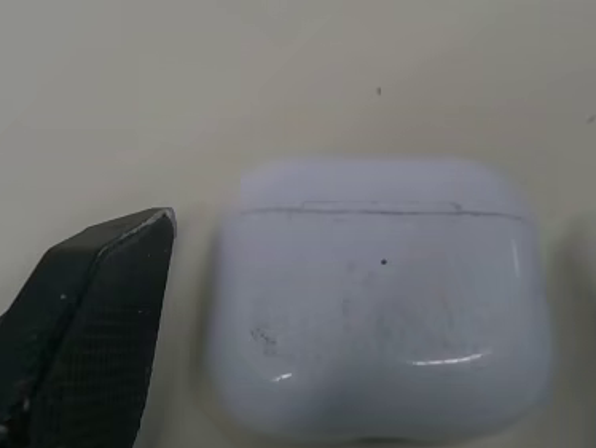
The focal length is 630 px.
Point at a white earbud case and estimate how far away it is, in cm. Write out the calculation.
Pixel: (376, 297)
Opposite edges: (211, 300), (545, 300)
Apparent span = 545 − 211 = 334 px
True span ≈ 4.8 cm
Distance from the camera = focal length × true span / apparent span = 630 × 4.8 / 334 = 9.1 cm
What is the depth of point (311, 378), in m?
0.081
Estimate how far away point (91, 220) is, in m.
0.103
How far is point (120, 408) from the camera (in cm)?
7.4
